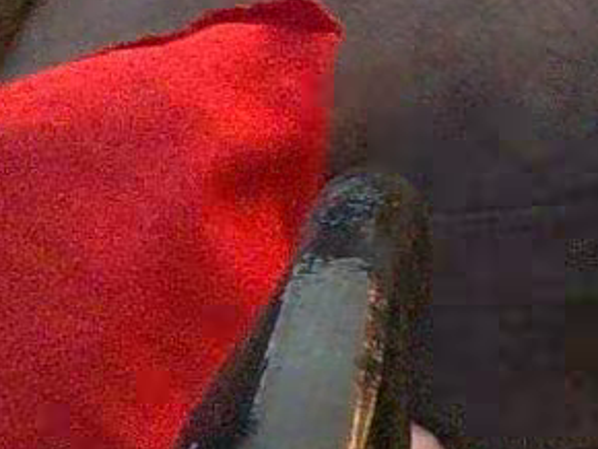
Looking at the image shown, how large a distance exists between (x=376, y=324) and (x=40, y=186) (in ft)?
0.661

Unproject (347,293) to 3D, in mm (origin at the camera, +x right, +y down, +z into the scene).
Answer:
(4, 6, 68)

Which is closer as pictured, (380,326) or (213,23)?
(380,326)

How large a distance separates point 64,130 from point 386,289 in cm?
19.9

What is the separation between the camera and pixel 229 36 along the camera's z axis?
10.49 inches

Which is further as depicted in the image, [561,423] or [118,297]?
[561,423]

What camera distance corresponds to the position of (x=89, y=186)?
249 mm

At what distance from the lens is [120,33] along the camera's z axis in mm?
381

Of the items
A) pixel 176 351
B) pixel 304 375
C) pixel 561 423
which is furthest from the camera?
pixel 561 423

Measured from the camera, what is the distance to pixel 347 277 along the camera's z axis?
70mm

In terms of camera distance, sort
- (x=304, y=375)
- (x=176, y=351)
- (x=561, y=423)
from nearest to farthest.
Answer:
1. (x=304, y=375)
2. (x=176, y=351)
3. (x=561, y=423)

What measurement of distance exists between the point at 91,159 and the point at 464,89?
146 millimetres

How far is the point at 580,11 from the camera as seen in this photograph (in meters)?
0.324

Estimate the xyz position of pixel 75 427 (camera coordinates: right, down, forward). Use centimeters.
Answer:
(-5.7, 5.3, 23.1)

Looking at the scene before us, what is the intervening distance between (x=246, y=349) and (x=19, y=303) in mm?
186

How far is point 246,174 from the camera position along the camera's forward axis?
0.251 meters

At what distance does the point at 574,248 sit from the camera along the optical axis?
0.320 metres

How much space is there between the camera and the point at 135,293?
0.787ft

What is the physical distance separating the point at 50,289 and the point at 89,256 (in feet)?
0.043

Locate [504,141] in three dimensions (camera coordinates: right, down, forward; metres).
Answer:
(0.079, -0.032, 0.315)

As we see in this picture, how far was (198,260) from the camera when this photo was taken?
0.797 ft

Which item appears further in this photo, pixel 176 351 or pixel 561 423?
pixel 561 423

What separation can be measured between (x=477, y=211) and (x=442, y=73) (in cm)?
5.6
